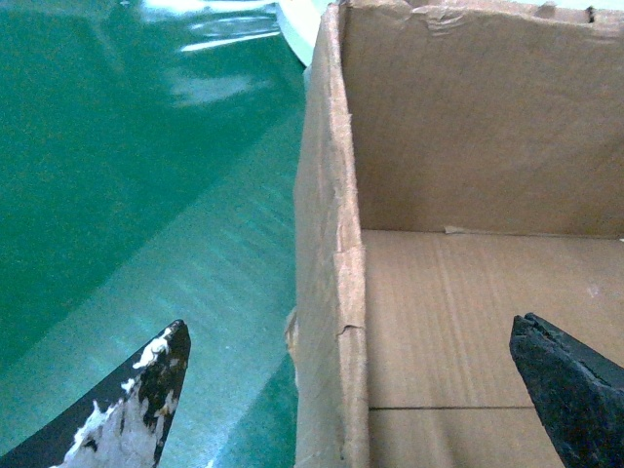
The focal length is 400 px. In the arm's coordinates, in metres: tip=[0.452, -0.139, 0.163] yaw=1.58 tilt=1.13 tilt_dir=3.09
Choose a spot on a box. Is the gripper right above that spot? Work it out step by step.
Box: pixel (460, 187)
Where the gripper would land: (356, 331)
Gap right in the picture ~ 0.115 m
Gap up in the picture ~ 0.168 m
Picture right, in the arm's axes = (cos(yaw), sin(yaw)) = (cos(1.58), sin(1.58)) = (-0.009, 1.000)
Picture up, in the arm's axes = (-sin(yaw), cos(yaw)) = (-1.000, -0.009)
Move = gap right * picture right + gap up * picture up = 0.115 * (-0.009, 1.000) + 0.168 * (-1.000, -0.009) = (-0.169, 0.113) m
New position = tip + move = (0.452, -0.139) + (-0.169, 0.113) = (0.283, -0.026) m
Length of the move = sqrt((-0.169)**2 + 0.113**2) = 0.203 m
Lined up (within 0.02 m)? 0.203 >= 0.02, so no
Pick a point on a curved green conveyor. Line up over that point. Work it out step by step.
Curved green conveyor: pixel (152, 112)
Where the gripper would land: (356, 331)
Gap right in the picture ~ -0.165 m
Gap up in the picture ~ 0.315 m
Picture right, in the arm's axes = (cos(yaw), sin(yaw)) = (cos(1.58), sin(1.58)) = (-0.009, 1.000)
Picture up, in the arm's axes = (-sin(yaw), cos(yaw)) = (-1.000, -0.009)
Move = gap right * picture right + gap up * picture up = -0.165 * (-0.009, 1.000) + 0.315 * (-1.000, -0.009) = (-0.314, -0.168) m
New position = tip + move = (0.452, -0.139) + (-0.314, -0.168) = (0.138, -0.307) m
Length of the move = sqrt((-0.314)**2 + (-0.168)**2) = 0.356 m
Lined up before moving (within 0.02 m)? 0.356 >= 0.02, so no
